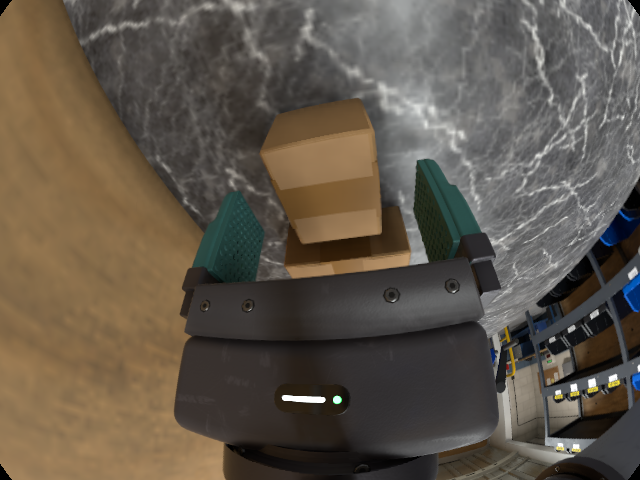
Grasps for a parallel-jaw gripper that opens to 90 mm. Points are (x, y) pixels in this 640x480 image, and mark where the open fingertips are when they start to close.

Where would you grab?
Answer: [[272, 190], [395, 170]]

